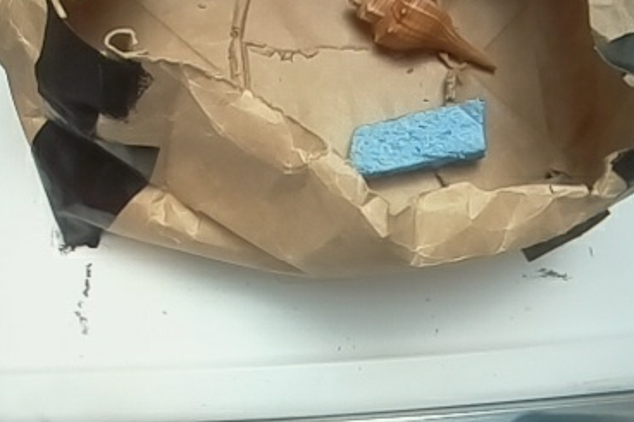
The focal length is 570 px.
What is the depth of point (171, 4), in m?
0.299
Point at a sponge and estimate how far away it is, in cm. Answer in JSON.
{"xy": [421, 135], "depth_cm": 27.6}
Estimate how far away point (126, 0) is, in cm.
29.8
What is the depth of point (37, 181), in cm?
28.5
